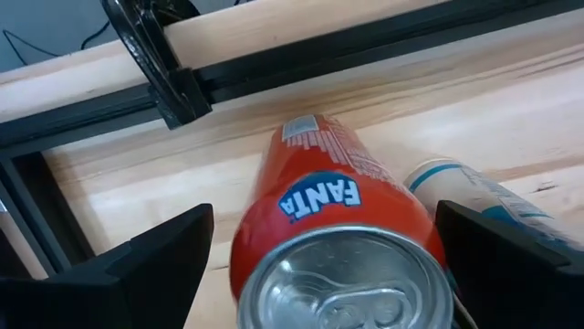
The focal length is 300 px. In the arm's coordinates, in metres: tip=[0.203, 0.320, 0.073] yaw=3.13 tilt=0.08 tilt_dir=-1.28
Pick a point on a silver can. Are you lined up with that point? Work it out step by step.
Silver can: at (349, 277)
Spot straight below the gripper: (321, 218)
Gap right in the picture ~ 0.005 m
Gap up in the picture ~ 0.002 m
Picture right, in the arm's axes = (cos(yaw), sin(yaw)) = (cos(3.13), sin(3.13)) = (-1.000, 0.012)
Picture up, in the arm's axes = (-sin(yaw), cos(yaw)) = (-0.012, -1.000)
Move = gap right * picture right + gap up * picture up = 0.005 * (-1.000, 0.012) + 0.002 * (-0.012, -1.000) = (-0.005, -0.002) m
New position = tip + move = (0.203, 0.320) + (-0.005, -0.002) = (0.198, 0.318) m
Distance to move = sqrt((-0.005)**2 + (-0.002)**2) = 0.005 m
Lined up (within 0.02 m)? 0.005 < 0.02, so yes
